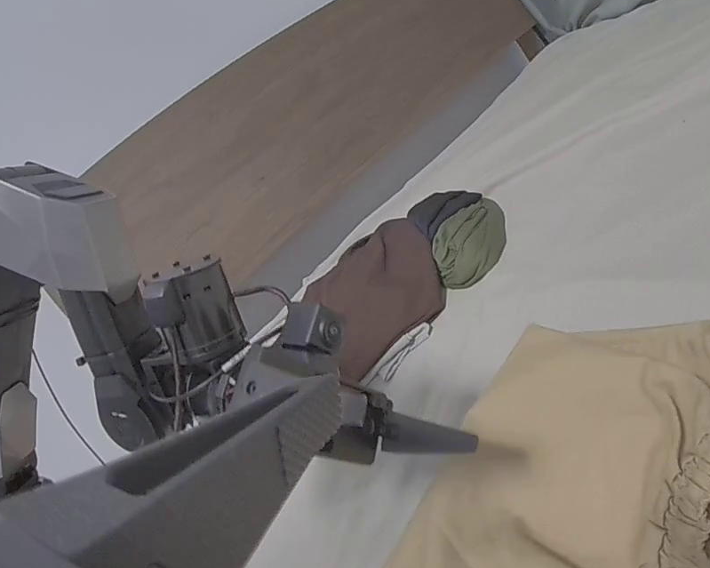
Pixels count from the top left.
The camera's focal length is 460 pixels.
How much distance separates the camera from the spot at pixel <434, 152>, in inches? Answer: 48.2 inches
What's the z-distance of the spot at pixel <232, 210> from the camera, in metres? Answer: 1.068 metres
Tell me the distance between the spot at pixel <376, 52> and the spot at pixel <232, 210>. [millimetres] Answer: 537 millimetres
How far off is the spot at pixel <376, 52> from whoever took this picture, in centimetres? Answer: 113.6 centimetres
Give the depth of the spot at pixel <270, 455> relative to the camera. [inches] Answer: 3.4 inches
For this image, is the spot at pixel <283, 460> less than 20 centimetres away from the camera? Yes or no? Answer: yes
